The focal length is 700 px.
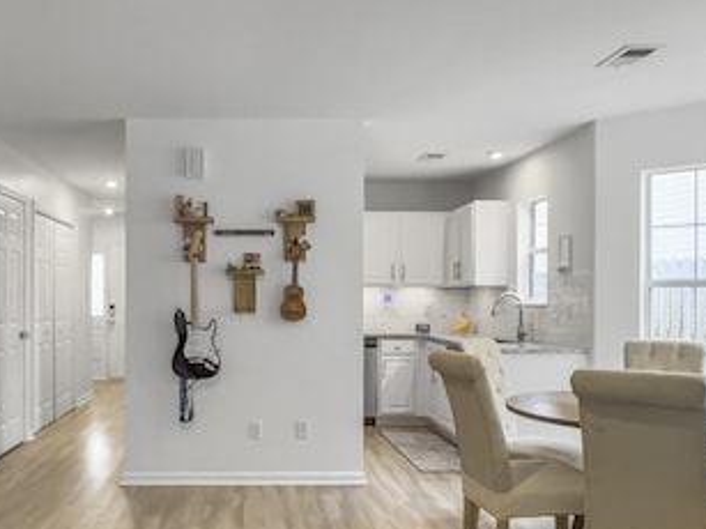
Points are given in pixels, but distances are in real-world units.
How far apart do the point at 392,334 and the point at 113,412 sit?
122 inches

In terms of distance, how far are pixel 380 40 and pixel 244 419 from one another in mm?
2605

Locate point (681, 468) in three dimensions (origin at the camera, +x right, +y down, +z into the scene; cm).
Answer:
(111, 71, 255)

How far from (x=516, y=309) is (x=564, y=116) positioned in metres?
2.11

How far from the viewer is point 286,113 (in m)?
4.66

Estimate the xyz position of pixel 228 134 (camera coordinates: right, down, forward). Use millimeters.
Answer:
(-861, -881, 4701)

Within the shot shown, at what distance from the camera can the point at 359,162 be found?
488 centimetres

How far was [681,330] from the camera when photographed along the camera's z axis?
16.4 ft

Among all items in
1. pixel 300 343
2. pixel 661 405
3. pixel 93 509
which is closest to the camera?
pixel 661 405

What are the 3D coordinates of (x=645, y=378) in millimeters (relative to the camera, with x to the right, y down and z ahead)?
(984, 395, 2539)

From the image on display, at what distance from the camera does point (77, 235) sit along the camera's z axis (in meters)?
7.65

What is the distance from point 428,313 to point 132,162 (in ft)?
12.8

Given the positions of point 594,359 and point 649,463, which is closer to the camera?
point 649,463

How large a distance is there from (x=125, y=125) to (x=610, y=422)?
359 centimetres

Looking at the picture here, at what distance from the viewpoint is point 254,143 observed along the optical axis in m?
4.73

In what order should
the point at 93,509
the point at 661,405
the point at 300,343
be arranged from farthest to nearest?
1. the point at 300,343
2. the point at 93,509
3. the point at 661,405

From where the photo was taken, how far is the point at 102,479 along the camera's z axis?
4.64 meters

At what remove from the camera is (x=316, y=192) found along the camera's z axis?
15.7 ft

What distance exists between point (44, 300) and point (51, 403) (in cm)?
107

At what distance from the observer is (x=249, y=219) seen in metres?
4.70

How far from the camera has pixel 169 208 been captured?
460cm

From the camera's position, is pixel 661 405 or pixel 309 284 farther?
pixel 309 284

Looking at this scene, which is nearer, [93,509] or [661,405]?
[661,405]
